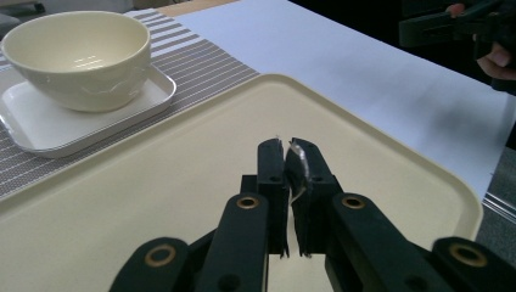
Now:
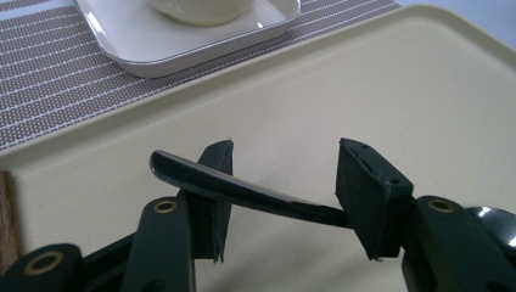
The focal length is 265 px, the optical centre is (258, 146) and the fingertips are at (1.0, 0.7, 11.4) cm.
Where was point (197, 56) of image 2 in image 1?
[99, 135]
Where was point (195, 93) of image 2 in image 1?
[93, 163]
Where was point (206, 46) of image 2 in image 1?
[106, 127]
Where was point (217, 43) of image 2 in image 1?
[115, 122]
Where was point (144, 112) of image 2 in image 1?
[51, 184]
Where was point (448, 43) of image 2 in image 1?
[291, 97]
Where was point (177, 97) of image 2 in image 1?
[79, 169]
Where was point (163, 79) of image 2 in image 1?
[69, 157]
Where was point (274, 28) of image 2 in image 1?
[158, 106]
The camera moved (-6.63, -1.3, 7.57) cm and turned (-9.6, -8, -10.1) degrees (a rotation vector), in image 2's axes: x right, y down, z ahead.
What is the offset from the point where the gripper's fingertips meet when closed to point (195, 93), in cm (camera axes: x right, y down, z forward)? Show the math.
Match in image 1: (93, 163)
Lens distortion: small
With the camera's turn undone = (93, 163) rotated by (9.6, 8, 10.1) degrees = (142, 95)
Parallax in x = 142 − 195 = -53 px
Pixels from centre = 142 − 258 = -116 px
Depth = (focal length × move right − pixels from centre × move ahead) / parallax = (265 × (-6.63) − (-116) × 7.57) / (-53) = (-1756.95 − (-878.12)) / (-53) = -878.83 / (-53) = 16.6 cm
Right of the camera = (x − centre x) × depth / focal length = (195 − 258) × 16.6 / 265 = -3.9 cm
Down from the camera = (y − centre y) × depth / focal length = (93 − 146) × 16.6 / 265 = -3.3 cm
From the fingertips = (right, down, depth) − fingertips = (-3.9, -3.3, 16.6) − (1.0, 0.7, 11.4) = (-4.9, -4.0, 5.2) cm
Between the fingers? no
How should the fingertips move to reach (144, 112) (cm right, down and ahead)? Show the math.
Match in image 1: (51, 184)
Lens distortion: small
With the camera's turn undone = (51, 184) rotated by (9.6, 8, 10.1) degrees = (105, 108)
Parallax in x = 105 − 144 = -39 px
Pixels from centre = 105 − 258 = -153 px
Depth = (focal length × move right − pixels from centre × move ahead) / parallax = (265 × (-6.63) − (-153) × 7.57) / (-39) = (-1756.95 − (-1158.21)) / (-39) = -598.74 / (-39) = 15.4 cm
Right of the camera = (x − centre x) × depth / focal length = (144 − 258) × 15.4 / 265 = -6.6 cm
Down from the camera = (y − centre y) × depth / focal length = (112 − 146) × 15.4 / 265 = -2.0 cm
From the fingertips = (right, down, depth) − fingertips = (-6.6, -2.0, 15.4) − (1.0, 0.7, 11.4) = (-7.6, -2.7, 4.0) cm
Between the fingers? no
